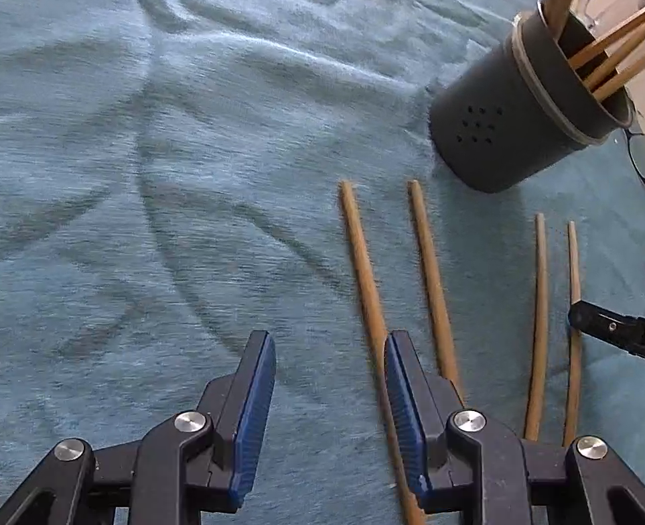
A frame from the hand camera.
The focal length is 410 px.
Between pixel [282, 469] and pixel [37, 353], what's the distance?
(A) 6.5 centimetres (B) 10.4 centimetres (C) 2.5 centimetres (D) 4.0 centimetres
(B)
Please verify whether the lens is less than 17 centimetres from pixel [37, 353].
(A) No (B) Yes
(B)
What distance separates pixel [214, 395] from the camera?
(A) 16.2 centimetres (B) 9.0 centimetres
(B)
